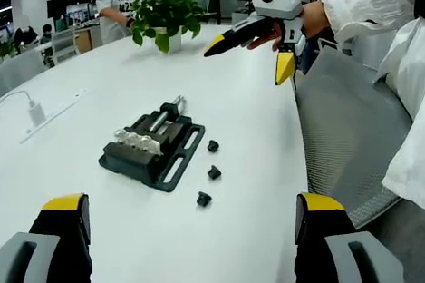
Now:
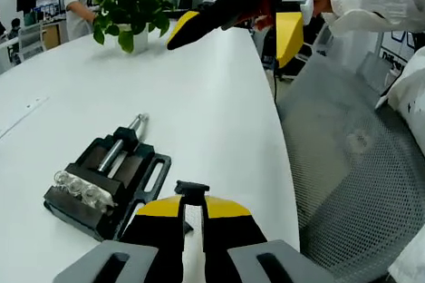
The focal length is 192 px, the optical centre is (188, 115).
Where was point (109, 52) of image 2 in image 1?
[147, 51]
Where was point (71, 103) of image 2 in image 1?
[117, 92]
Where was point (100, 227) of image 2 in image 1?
[149, 165]
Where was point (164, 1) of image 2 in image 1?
[194, 6]
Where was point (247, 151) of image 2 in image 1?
[267, 125]
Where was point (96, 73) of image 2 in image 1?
[137, 70]
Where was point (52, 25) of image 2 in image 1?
[83, 31]
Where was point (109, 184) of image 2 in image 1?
[158, 137]
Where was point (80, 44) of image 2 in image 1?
[119, 46]
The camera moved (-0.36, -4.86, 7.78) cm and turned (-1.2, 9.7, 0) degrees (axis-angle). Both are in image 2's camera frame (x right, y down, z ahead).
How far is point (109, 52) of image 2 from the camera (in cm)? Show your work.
Same point in image 1: (147, 51)
Lens distortion: too large to triangulate
Depth by eye ≈ 78.1 cm
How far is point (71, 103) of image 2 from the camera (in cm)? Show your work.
Same point in image 1: (117, 92)
Lens distortion: too large to triangulate
Depth by eye ≈ 40.1 cm
